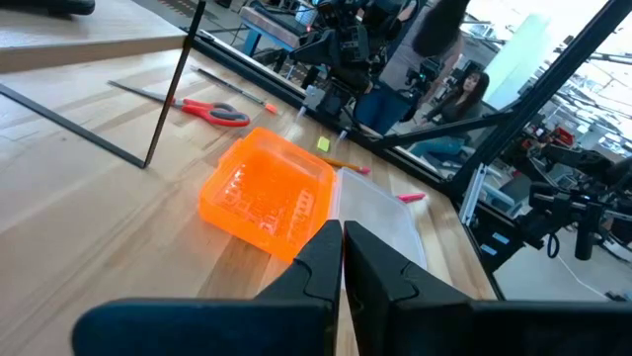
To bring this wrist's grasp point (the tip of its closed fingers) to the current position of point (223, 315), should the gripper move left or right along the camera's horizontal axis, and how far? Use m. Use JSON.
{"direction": "left", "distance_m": 0.020}

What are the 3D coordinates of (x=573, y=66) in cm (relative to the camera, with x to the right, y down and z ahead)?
(51.1, -22.8, 63.3)

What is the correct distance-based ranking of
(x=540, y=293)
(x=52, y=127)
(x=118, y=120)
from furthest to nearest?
(x=540, y=293) → (x=118, y=120) → (x=52, y=127)

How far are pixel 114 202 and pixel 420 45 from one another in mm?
569

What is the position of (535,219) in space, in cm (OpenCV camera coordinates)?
(55.9, 9.8, 81.4)

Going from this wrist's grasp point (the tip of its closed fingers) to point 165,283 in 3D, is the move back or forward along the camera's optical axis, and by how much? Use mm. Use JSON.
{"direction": "forward", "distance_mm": 138}

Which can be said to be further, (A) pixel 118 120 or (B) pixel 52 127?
(A) pixel 118 120

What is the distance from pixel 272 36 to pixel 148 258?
1.82 metres

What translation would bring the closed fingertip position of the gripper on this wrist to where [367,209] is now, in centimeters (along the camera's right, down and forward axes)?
(6.9, 2.6, 40.0)

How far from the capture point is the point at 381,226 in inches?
19.39

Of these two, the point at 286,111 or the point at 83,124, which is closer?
the point at 83,124

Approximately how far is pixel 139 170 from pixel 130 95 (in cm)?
16.1

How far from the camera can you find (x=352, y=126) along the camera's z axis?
759 mm

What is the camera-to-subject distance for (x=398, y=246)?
46.4 centimetres

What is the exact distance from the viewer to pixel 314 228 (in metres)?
0.39

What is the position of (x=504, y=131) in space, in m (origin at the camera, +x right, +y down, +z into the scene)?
(0.413, -0.110, 0.705)

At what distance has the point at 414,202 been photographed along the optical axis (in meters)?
0.65

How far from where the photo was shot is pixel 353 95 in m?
0.72

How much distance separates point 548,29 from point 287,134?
384.9 cm

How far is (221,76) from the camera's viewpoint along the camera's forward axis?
2.163 feet

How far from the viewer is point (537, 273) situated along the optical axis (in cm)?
311.7

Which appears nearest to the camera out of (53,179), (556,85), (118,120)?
(53,179)

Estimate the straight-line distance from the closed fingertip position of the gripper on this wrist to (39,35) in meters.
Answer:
0.17

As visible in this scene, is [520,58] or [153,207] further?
[520,58]

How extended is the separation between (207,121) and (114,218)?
0.24 metres

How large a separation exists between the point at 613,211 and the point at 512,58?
3.29 metres

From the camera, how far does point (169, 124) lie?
16.78 inches
